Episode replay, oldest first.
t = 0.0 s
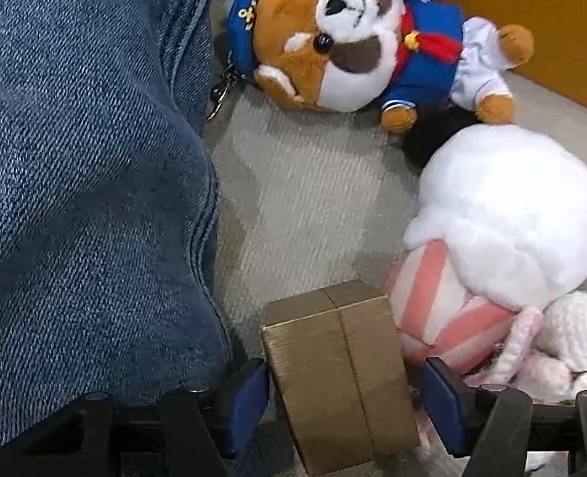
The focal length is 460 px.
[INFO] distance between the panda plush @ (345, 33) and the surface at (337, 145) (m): 0.057
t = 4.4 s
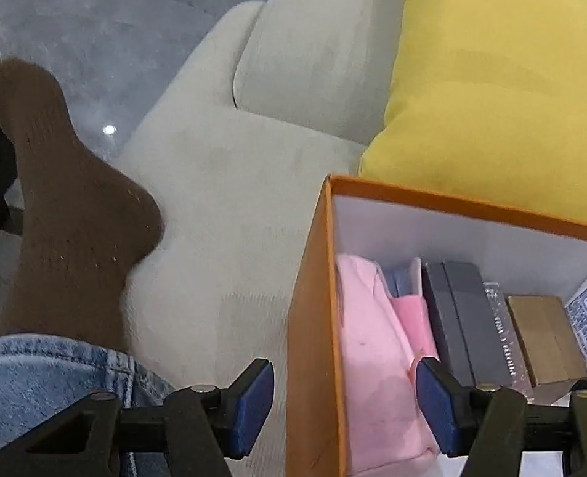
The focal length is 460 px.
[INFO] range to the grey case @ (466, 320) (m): 0.219
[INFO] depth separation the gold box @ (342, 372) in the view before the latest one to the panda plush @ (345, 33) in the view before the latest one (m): 0.031
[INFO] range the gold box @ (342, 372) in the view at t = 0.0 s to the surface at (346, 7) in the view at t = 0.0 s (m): 0.131
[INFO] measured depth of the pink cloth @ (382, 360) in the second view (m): 0.189
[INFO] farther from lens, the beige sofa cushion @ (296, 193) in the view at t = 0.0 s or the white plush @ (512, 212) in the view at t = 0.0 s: beige sofa cushion
